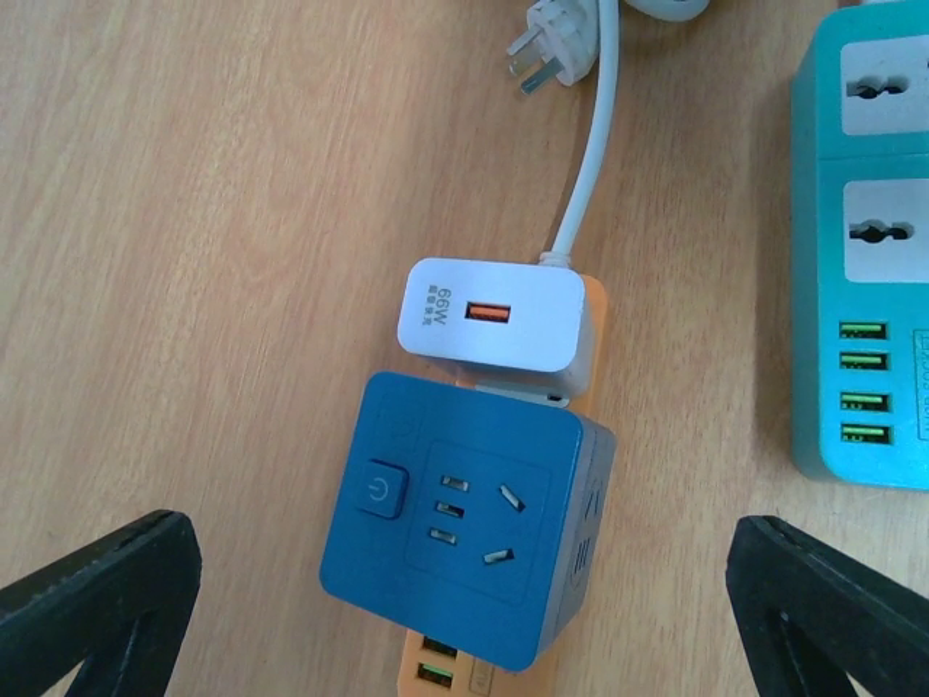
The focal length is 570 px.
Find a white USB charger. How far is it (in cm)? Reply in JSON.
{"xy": [501, 325], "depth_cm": 15.2}
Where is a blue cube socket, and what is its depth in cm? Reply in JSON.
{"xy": [462, 540], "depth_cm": 13.3}
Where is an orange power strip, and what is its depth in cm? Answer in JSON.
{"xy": [456, 674], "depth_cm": 18.6}
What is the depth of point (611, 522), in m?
0.210
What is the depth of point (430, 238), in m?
0.255
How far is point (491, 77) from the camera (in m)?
0.261
